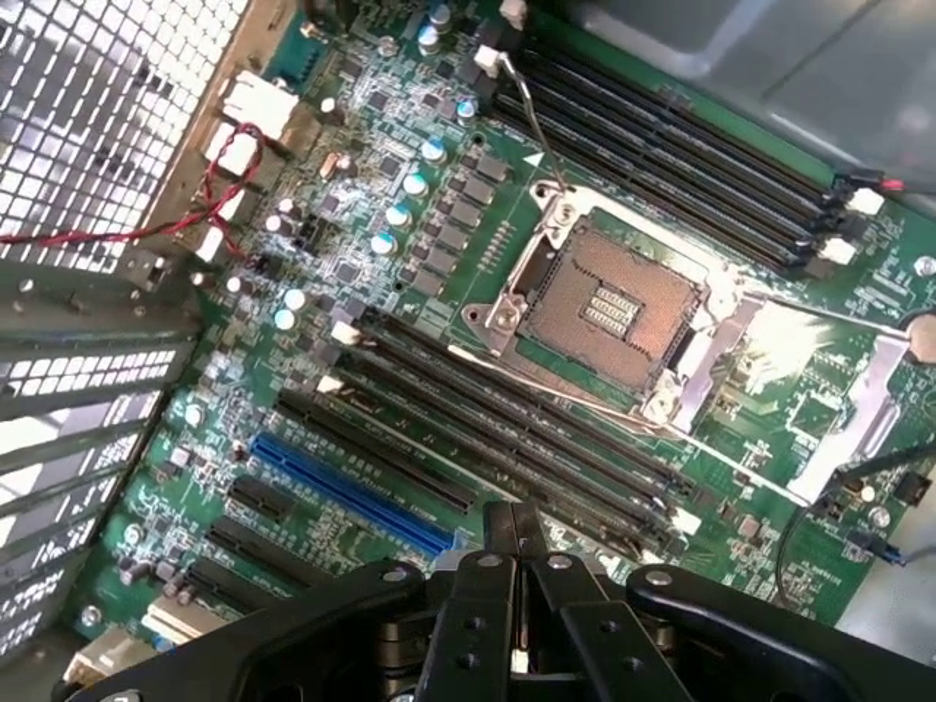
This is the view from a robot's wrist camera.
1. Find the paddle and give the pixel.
I'd need a view that shows the paddle, and this one doesn't.
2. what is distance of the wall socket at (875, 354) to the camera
I can't tell, because I don't see any wall socket.
3. Where in the image can you see the motherboard?
(439, 315)
4. Hey, how wide's the processor socket?
roughly 0.059 m
